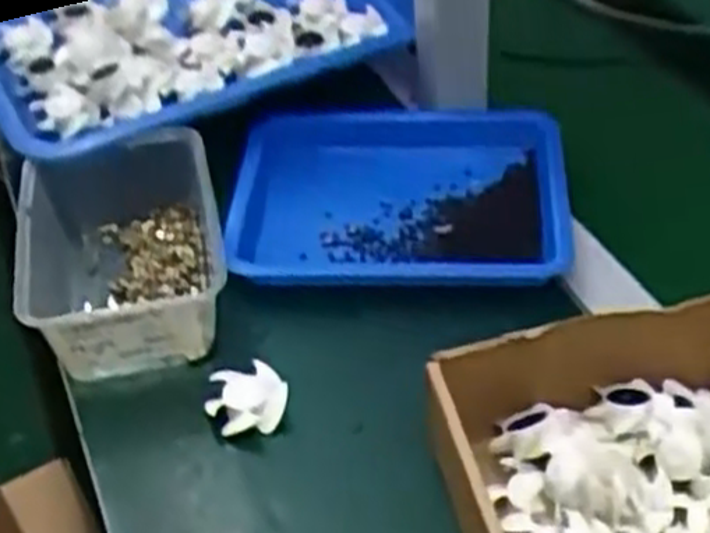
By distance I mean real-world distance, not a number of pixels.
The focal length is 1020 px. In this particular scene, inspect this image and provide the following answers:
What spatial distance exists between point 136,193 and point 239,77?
10.6 centimetres

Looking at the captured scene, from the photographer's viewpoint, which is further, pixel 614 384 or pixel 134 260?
pixel 134 260

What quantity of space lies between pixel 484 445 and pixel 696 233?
25.09 inches

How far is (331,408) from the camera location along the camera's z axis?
55.8cm

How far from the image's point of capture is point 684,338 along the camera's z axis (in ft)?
1.69

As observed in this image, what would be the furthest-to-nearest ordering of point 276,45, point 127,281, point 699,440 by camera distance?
1. point 276,45
2. point 127,281
3. point 699,440

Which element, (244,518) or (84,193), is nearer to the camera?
(244,518)

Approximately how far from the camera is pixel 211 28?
0.74 meters

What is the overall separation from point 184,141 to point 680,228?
621 millimetres

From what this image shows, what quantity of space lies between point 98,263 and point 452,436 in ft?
0.95

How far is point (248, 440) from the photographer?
1.798ft

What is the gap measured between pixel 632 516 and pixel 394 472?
122 millimetres

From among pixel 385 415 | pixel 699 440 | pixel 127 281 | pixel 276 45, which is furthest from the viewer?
pixel 276 45

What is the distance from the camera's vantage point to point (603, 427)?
0.52m

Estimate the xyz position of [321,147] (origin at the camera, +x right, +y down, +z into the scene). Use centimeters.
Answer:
(-2.3, -8.2, 70.1)

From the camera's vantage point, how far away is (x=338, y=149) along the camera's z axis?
69.7cm

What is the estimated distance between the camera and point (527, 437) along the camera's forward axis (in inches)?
19.61

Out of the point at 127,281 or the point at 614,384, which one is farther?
the point at 127,281

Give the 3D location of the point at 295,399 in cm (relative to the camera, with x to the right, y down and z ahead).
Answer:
(-3.3, 7.4, 57.0)

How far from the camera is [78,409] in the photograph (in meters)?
0.57

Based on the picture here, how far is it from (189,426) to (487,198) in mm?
262

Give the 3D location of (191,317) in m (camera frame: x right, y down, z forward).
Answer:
(-0.090, 0.028, 0.562)

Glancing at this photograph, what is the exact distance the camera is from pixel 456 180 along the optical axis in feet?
2.35
